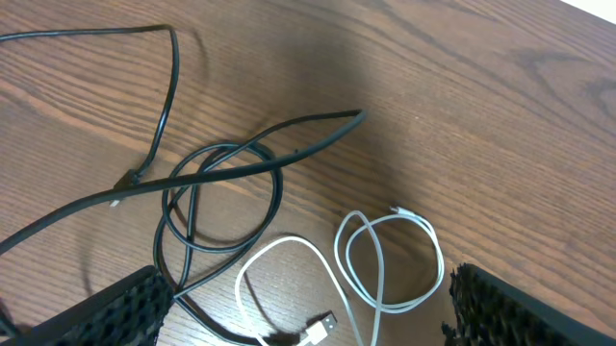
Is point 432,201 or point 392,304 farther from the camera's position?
point 432,201

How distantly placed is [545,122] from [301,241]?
0.296 meters

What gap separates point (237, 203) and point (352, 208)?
4.24 inches

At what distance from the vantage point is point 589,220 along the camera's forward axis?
1.063 feet

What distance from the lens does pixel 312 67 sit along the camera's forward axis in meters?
0.319

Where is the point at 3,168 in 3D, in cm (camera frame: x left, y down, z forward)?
(26.5, -0.4, 26.7)

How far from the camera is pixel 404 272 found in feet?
0.956

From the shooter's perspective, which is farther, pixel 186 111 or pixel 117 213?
pixel 186 111

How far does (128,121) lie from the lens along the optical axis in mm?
287

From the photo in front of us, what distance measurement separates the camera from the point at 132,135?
28.5 centimetres

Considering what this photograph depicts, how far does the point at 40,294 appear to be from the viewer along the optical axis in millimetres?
254

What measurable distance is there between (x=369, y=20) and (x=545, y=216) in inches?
10.88

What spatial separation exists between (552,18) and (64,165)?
54.3 cm

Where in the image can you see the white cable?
[371, 259]

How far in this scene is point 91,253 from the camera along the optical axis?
0.264m

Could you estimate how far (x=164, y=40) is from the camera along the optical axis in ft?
1.001

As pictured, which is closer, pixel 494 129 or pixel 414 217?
pixel 414 217

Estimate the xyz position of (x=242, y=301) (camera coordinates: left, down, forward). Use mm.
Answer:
(59, 112, 271)
